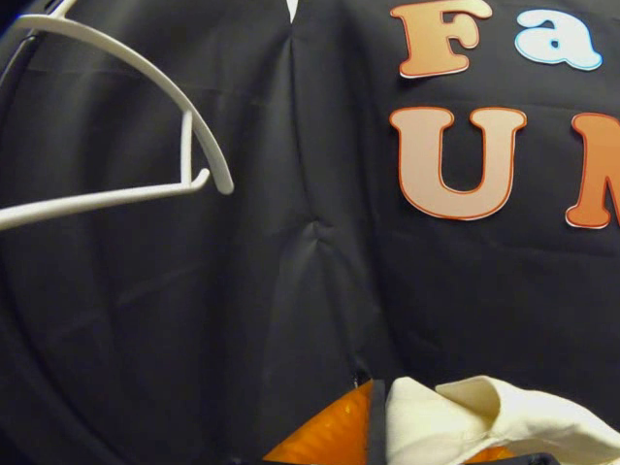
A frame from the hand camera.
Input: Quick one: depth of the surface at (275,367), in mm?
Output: 726 millimeters.
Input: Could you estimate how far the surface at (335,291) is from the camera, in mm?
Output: 885 millimeters.
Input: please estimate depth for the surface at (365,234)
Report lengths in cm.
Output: 86.3 centimeters.
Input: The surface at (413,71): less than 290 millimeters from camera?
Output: No.
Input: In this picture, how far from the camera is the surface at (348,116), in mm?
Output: 797 millimeters.
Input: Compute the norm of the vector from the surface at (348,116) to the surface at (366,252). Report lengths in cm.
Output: 43.8 centimeters.
